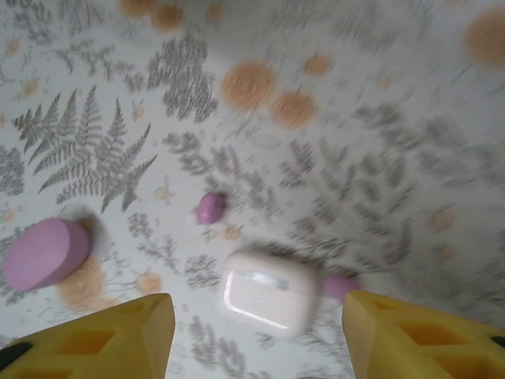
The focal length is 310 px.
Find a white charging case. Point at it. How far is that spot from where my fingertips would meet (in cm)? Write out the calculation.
Where the fingertips would meet: at (258, 306), depth ≈ 9.3 cm
White charging case: at (269, 292), depth ≈ 17.6 cm
Ahead = object depth - fingertip depth = 17.6 - 9.3 = 8.3 cm
Right of the fingertips ≈ 0.7 cm
Down from the fingertips ≈ 2.3 cm
Total distance = √(ahead² + right² + down²) = √(8.3² + 0.7² + 2.3²) = 8.6 cm
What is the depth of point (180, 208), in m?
0.22
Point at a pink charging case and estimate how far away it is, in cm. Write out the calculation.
Pixel: (51, 249)
Opposite edges: (25, 232), (63, 278)
Apparent size = √((63 - 25)² + (278 - 232)²) = 60 px
Actual size ≈ 4.3 cm
Depth = focal length × actual size / apparent size = 310 × 4.3 / 60 = 22.2 cm
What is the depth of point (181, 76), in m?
0.25
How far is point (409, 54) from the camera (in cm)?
21.2
